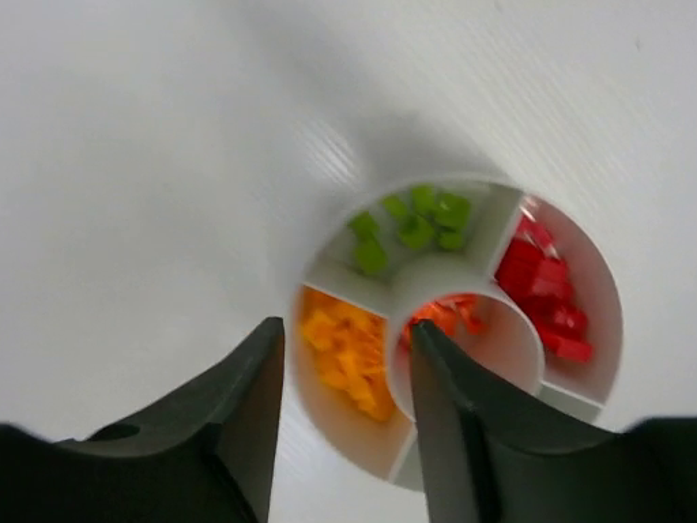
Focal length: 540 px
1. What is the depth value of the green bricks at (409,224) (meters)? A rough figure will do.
0.28
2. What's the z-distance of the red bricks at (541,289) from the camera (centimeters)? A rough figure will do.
28
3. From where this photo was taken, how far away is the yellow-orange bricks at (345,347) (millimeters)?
276
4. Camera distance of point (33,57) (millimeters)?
308
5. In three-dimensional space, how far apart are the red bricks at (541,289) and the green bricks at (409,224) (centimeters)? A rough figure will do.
8
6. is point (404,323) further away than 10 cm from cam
Yes.
